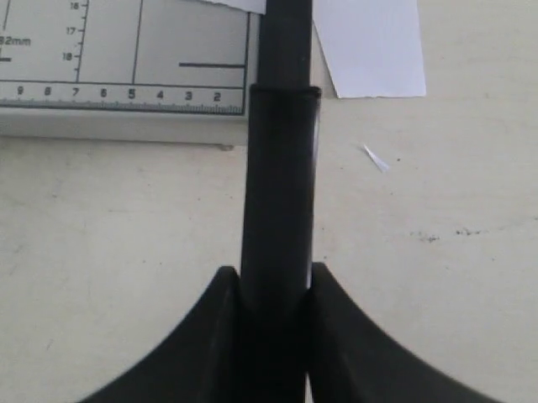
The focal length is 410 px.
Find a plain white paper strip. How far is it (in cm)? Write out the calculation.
Pixel: (368, 37)
Edges: (322, 49), (421, 47)
Apparent span = sqrt((421 - 322)^2 + (49 - 47)^2) = 99 px
Real span ≈ 4.1 cm
Depth = focal length * real span / apparent span = 410 * 4.1 / 99 = 17.0 cm
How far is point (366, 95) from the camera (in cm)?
17.3
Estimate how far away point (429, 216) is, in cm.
16.4
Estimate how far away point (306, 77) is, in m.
0.106
